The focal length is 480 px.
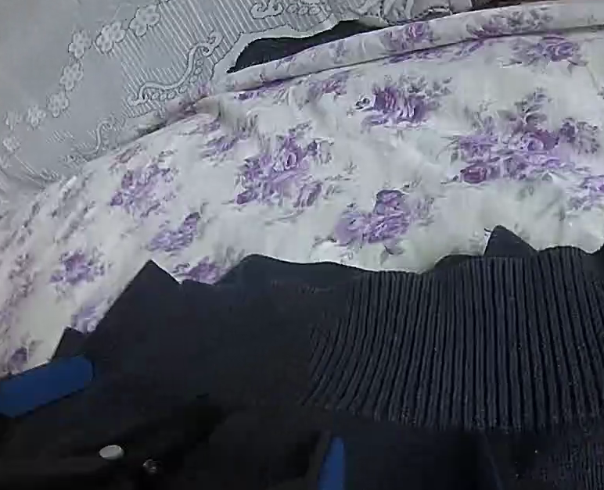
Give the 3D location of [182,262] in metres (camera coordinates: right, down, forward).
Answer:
(-0.075, 0.009, 0.294)

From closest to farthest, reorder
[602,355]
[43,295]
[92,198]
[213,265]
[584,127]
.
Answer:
1. [602,355]
2. [584,127]
3. [213,265]
4. [43,295]
5. [92,198]

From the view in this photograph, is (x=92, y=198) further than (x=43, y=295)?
Yes

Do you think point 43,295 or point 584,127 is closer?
point 584,127

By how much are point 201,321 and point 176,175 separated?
0.742 feet

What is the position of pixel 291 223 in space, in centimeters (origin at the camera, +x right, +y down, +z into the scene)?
(-0.6, -1.2, 26.7)

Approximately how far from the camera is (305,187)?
0.29 meters

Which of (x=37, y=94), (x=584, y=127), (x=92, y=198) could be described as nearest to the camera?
(x=584, y=127)

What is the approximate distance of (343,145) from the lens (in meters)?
0.29

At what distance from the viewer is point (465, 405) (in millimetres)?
113

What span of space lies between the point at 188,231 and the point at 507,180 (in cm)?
21.0

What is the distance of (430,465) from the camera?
10.5 centimetres

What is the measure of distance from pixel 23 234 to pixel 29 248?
9.0 centimetres

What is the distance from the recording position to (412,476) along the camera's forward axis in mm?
105

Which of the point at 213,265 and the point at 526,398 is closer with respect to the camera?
the point at 526,398

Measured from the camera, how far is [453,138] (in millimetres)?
244

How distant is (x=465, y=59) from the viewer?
27.8 cm

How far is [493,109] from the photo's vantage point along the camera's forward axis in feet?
0.79

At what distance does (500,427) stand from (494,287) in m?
0.05

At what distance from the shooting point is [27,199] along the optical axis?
71.5cm

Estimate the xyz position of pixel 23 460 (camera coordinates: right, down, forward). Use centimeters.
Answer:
(-8.3, 5.5, 11.0)

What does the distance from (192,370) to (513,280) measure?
120 millimetres

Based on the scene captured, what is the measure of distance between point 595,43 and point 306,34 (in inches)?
14.46
